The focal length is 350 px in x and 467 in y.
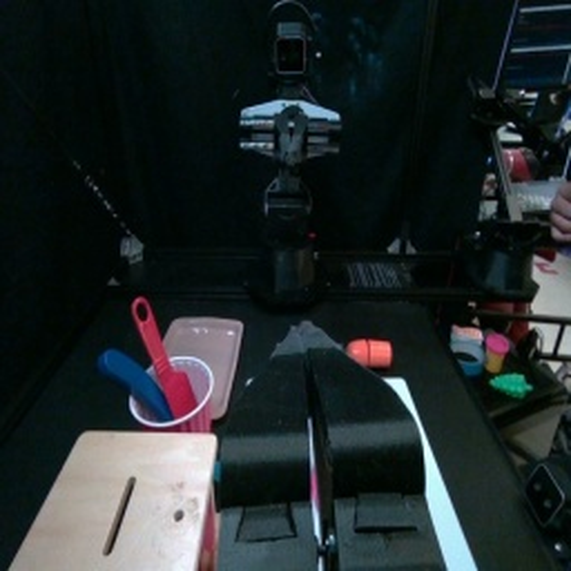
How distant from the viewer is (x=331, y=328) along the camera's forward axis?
0.636 meters

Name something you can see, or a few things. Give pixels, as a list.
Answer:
- board (436, 473)
- pink tray (213, 346)
- red cup (201, 418)

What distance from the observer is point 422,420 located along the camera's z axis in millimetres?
484

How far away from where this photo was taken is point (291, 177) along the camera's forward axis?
61.4 centimetres
